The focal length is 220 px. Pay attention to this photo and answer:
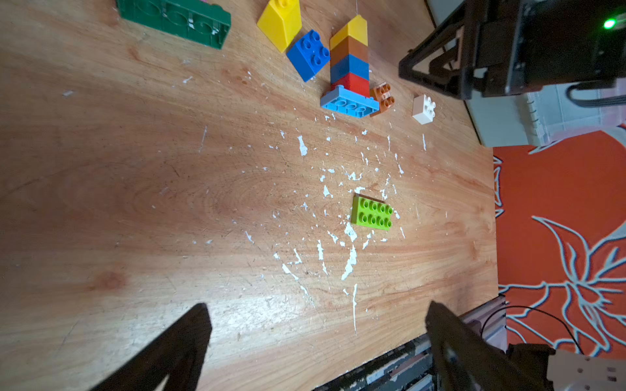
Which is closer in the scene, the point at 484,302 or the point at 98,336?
the point at 98,336

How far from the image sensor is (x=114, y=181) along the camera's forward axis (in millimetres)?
140

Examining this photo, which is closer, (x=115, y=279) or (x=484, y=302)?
(x=115, y=279)

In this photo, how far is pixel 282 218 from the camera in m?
0.210

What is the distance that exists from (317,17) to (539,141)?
1.634ft

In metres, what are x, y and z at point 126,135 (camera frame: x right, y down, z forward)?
(-0.126, -0.034, 0.145)

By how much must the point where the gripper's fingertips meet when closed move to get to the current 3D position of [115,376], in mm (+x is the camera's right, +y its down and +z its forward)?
(-57, -1, -34)

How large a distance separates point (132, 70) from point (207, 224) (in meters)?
0.112

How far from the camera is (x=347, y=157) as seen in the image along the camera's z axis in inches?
10.52

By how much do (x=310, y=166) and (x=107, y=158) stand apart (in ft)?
0.519

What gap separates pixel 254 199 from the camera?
195mm

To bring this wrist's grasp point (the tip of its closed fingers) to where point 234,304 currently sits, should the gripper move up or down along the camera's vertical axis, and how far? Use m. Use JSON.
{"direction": "down", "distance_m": 0.038}

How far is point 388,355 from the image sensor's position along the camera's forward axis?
11.75 inches

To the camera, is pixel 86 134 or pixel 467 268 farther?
pixel 467 268

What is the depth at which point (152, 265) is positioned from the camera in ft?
0.489

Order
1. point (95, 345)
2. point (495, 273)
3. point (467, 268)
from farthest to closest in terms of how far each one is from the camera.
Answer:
point (495, 273) → point (467, 268) → point (95, 345)

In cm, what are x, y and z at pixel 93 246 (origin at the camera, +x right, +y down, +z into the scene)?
(-13.5, 3.3, 13.3)

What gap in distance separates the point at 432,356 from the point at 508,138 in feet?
1.476

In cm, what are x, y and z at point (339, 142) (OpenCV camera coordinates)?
(2.8, -5.2, 26.0)

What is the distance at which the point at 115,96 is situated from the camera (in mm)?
143

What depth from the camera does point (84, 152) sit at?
0.133 m

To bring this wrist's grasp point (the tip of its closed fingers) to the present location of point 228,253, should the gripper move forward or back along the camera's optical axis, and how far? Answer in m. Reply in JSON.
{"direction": "forward", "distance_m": 0.084}

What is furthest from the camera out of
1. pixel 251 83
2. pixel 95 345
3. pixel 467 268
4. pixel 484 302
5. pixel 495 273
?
pixel 495 273

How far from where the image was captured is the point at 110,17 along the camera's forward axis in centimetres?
14.3

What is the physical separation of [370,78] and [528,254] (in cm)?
62.4

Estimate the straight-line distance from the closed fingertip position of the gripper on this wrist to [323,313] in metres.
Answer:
0.155

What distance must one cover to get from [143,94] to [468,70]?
26.0 cm
